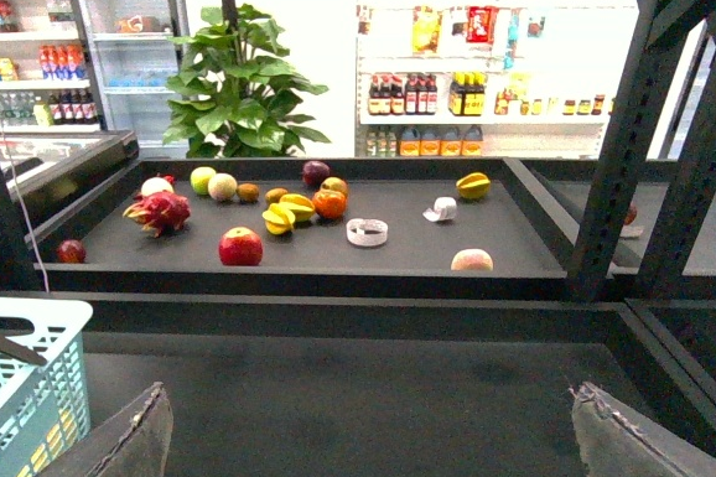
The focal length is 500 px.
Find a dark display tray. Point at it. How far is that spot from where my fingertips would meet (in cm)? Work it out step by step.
Where the fingertips would meet: at (360, 395), depth: about 10.0 cm
Dark display tray: at (501, 222), depth: about 121.3 cm
Forward = object depth - fingertip depth = 121.3 - 10.0 = 111.3 cm
Right of the fingertips: about 43.4 cm
Down from the fingertips: about -17.6 cm
Distance = sqrt(forward^2 + right^2 + down^2) = sqrt(111.3^2 + 43.4^2 + (-17.6)^2) = 120.8 cm
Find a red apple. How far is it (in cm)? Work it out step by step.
Location: (239, 244)
Edges: (218, 246), (261, 246)
Apparent size = 261 - 218 = 43 px
Real size: about 9.1 cm
Distance from the camera = focal length * real size / apparent size = 500 * 9.1 / 43 = 105.8 cm
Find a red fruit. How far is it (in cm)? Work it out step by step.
Location: (160, 211)
Edges: (137, 221), (188, 204)
Apparent size = sqrt((188 - 137)^2 + (221 - 204)^2) = 54 px
Real size: about 13.2 cm
Distance from the camera = focal length * real size / apparent size = 500 * 13.2 / 54 = 122.2 cm
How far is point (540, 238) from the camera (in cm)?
113.6
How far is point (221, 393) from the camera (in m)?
0.729
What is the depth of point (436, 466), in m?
0.613
